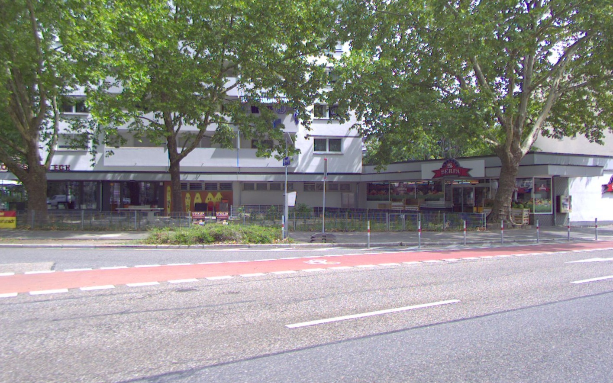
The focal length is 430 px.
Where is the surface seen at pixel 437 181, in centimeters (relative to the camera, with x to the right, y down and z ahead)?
(1083, -78, 3673)

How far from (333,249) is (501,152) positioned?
594 inches

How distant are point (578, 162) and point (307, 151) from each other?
715 inches

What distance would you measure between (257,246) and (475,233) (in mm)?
10555

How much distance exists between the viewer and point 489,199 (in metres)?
28.2

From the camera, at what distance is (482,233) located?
18860 mm

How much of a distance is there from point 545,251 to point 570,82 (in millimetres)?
16730

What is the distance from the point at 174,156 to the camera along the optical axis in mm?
27501

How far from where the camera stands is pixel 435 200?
1222 inches

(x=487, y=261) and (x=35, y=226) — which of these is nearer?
(x=487, y=261)

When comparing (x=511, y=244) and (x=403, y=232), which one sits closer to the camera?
(x=511, y=244)

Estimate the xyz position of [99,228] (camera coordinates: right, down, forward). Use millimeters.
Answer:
(-9205, 1592, 18270)

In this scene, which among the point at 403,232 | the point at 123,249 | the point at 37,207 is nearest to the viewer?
the point at 123,249

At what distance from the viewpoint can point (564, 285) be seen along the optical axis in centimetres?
735

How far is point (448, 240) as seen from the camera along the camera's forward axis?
16.0 m

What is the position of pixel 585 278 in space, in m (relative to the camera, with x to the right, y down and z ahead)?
(4.94, 1.49, 8.02)

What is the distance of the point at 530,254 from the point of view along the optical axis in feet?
38.7

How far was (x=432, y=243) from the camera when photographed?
48.8 feet

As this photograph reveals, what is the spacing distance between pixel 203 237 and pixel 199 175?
18.4 meters

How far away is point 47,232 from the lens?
55.3ft

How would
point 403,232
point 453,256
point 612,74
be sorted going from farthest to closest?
point 403,232
point 612,74
point 453,256

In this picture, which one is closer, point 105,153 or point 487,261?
point 487,261

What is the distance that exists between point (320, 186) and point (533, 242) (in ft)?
69.0
